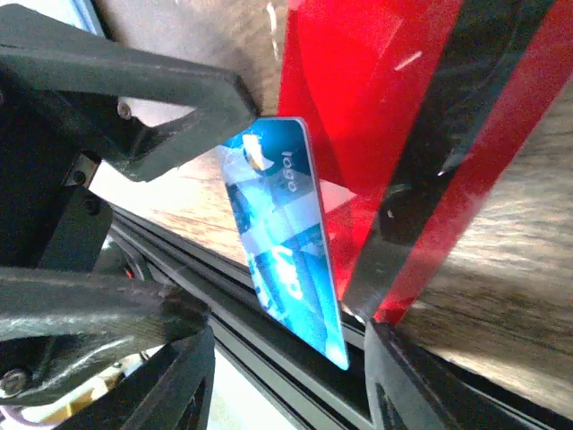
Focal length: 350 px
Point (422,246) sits 7.4 centimeters from the camera.
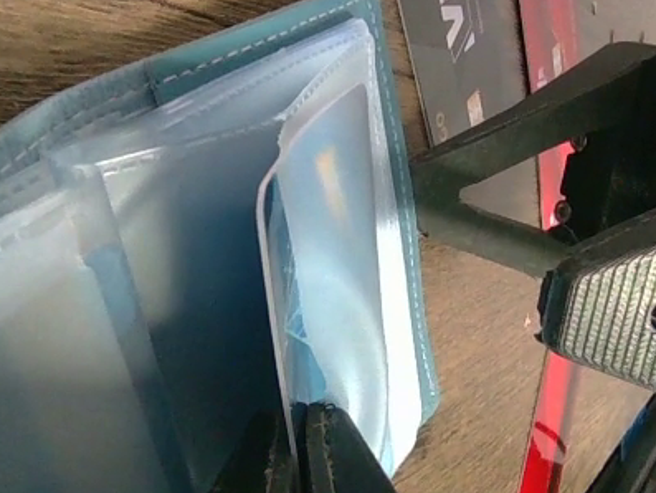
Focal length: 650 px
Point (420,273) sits 15.6 centimeters from the camera.
